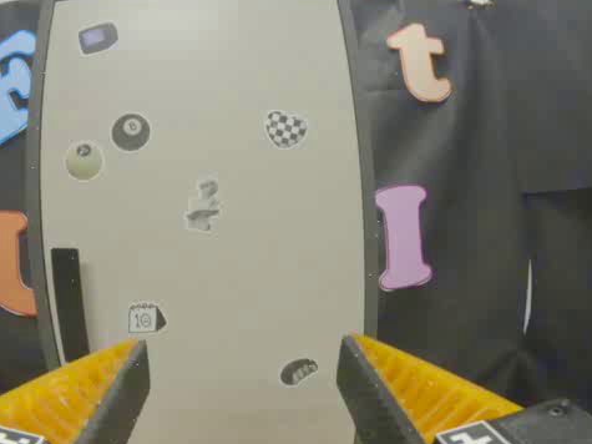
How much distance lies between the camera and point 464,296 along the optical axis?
1200 millimetres

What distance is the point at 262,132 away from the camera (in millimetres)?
457

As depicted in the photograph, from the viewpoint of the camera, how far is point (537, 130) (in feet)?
2.90

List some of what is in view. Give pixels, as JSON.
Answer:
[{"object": "closed shoe cabinet door", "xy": [206, 230]}]

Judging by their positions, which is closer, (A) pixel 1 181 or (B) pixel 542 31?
(B) pixel 542 31

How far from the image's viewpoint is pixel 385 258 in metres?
1.23

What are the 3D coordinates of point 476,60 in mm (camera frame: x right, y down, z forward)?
(560, -530, 1048)

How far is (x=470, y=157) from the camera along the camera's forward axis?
44.45 inches

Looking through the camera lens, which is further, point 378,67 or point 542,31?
point 378,67

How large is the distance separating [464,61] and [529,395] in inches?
44.64

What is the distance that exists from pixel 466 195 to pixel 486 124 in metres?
0.25

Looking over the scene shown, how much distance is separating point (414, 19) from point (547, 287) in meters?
1.02

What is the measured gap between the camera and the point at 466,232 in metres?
1.17

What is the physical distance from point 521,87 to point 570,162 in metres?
0.27

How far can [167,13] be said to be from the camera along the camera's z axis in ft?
1.40

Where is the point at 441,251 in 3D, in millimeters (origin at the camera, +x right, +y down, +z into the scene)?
(472, 112, 1258)

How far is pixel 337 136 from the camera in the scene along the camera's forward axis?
0.47 meters
